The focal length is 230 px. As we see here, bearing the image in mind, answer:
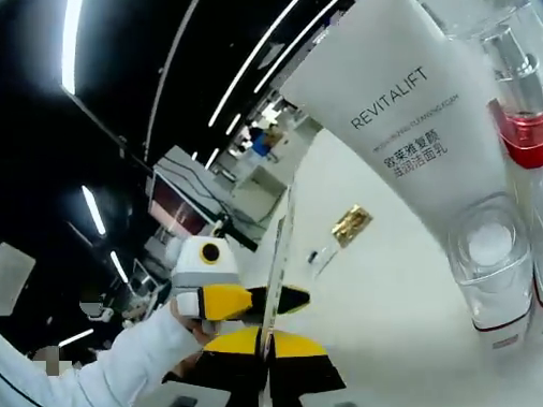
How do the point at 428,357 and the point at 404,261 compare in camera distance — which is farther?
the point at 404,261

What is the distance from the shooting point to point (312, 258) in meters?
0.361

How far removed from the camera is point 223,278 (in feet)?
0.826

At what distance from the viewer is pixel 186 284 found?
0.225 m

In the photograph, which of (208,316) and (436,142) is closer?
(436,142)

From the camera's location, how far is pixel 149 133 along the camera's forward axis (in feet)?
11.550

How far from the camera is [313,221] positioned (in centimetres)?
45.7

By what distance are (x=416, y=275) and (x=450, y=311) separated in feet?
0.184

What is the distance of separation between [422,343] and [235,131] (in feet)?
17.440

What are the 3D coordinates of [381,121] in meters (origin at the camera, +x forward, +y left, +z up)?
(0.064, -0.035, 0.027)

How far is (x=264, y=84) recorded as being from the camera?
4.628 meters

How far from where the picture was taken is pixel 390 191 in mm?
301

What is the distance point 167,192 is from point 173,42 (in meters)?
2.856

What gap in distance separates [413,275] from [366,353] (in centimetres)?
8.5

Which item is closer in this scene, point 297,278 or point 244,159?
point 297,278

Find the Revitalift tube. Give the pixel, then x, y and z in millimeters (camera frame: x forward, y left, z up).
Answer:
(404, 107), at (56, -40, 30)

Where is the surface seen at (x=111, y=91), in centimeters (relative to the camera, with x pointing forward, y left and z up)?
(208.6, 198.8, 147.3)

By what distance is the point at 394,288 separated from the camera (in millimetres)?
188
